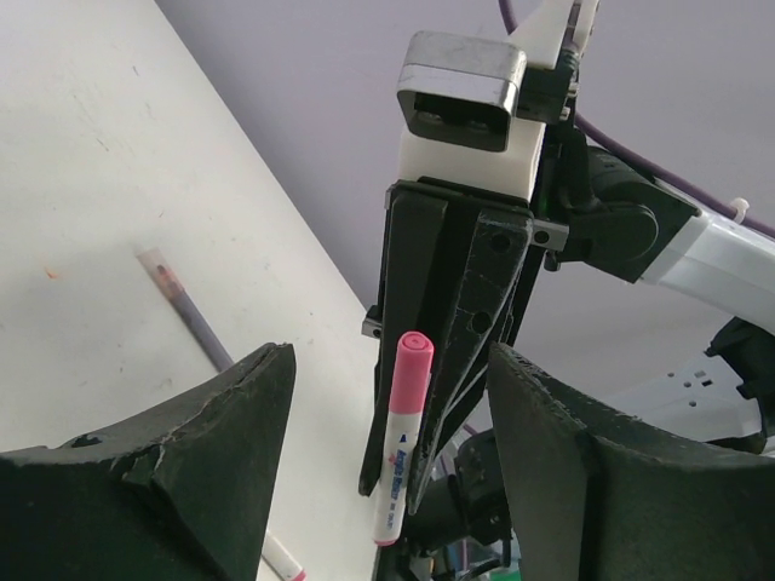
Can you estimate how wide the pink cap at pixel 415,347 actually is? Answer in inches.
0.5 in
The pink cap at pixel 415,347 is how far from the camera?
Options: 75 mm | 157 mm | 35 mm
157 mm
